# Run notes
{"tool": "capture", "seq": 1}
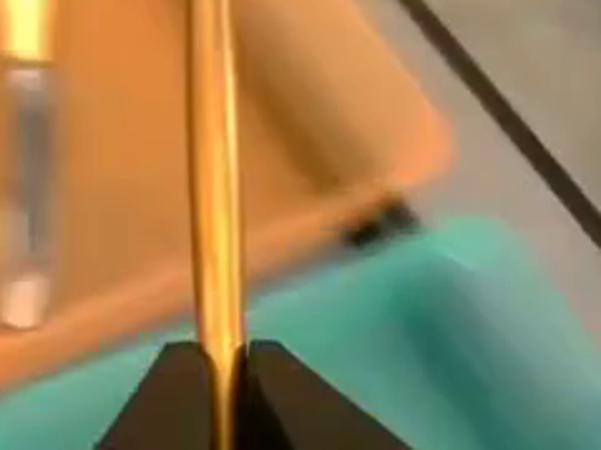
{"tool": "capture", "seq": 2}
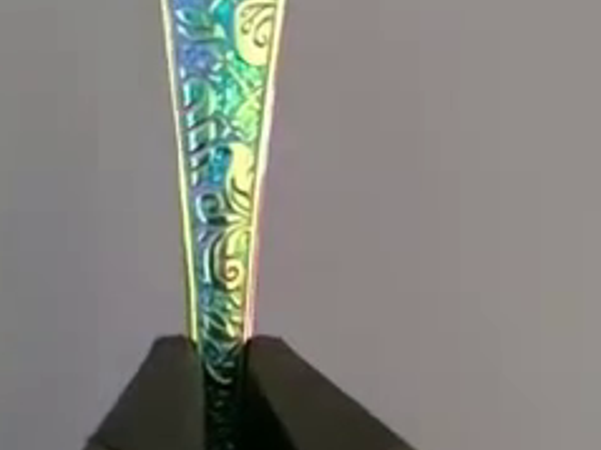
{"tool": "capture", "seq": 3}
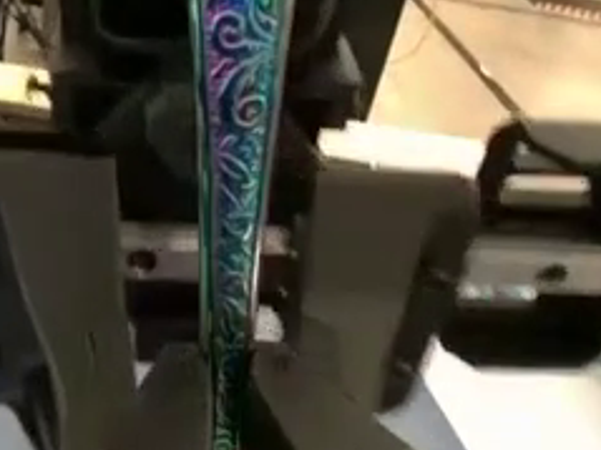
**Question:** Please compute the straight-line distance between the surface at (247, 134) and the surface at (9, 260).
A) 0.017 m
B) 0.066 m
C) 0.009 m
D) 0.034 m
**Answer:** B

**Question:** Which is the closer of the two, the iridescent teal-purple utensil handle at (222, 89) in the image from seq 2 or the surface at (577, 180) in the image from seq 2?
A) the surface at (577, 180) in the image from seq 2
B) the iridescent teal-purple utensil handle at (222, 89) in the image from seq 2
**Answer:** B

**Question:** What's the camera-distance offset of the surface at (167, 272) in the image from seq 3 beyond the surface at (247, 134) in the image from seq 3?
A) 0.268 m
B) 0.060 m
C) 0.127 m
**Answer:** B

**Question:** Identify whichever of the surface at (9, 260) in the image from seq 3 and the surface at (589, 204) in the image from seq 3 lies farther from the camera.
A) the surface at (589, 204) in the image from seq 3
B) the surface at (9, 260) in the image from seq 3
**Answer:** A

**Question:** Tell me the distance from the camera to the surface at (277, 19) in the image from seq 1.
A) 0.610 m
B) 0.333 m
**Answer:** B

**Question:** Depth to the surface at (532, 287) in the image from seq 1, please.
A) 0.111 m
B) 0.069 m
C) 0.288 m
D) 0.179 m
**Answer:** C

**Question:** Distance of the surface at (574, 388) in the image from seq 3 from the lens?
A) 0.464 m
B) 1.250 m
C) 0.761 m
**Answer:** A

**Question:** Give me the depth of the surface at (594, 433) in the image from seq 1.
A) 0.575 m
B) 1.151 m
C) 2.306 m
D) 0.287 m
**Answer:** D

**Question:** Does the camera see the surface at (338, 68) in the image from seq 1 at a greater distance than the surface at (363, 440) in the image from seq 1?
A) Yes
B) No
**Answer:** A

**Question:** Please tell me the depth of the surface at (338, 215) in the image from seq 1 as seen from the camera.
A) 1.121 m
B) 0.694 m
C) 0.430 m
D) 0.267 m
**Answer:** D

